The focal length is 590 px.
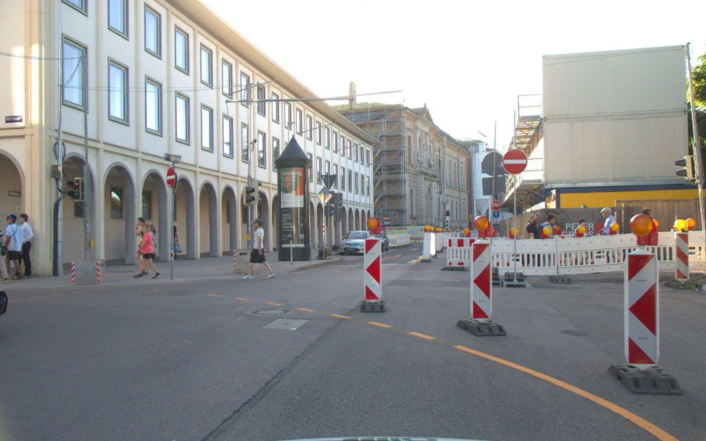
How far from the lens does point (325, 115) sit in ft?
172

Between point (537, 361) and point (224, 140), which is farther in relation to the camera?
point (224, 140)

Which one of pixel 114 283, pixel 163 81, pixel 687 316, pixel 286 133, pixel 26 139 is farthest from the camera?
pixel 286 133

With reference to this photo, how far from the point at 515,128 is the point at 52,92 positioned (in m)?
20.6

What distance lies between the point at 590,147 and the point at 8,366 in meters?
25.2

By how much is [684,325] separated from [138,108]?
21.0m

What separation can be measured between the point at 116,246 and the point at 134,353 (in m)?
22.7

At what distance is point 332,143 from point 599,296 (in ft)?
144

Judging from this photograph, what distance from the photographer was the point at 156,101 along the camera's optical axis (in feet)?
84.6

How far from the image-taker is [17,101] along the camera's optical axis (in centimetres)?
1840

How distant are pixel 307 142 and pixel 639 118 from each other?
2689 cm

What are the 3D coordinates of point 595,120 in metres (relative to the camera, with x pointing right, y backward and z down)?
(10.63, -26.67, -4.14)

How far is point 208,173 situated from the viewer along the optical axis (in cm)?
2996

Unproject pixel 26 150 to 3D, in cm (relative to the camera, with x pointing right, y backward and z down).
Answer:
(-1023, -1826, -194)

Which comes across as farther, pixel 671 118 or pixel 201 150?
pixel 201 150

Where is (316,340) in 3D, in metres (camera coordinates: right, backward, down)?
(-0.56, -7.73, 1.54)

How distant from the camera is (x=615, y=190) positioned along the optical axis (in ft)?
78.2

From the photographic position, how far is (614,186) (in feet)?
94.2

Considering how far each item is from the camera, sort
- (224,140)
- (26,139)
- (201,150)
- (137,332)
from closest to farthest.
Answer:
(137,332)
(26,139)
(201,150)
(224,140)

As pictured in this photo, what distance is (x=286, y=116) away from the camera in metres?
43.8

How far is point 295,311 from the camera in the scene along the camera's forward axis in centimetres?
1017

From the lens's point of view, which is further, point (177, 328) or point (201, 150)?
point (201, 150)

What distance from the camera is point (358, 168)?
64.3 meters
